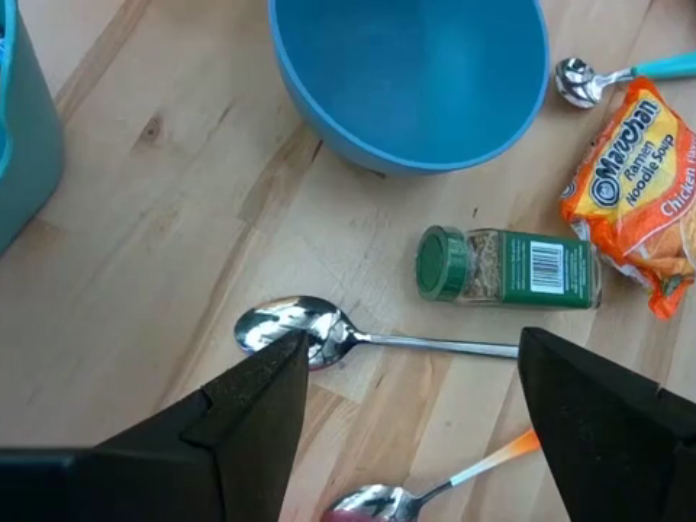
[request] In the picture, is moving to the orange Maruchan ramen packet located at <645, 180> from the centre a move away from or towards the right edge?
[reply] towards
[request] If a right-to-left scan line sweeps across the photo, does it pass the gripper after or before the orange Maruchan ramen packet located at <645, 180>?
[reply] after
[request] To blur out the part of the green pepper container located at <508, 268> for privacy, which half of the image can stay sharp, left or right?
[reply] left
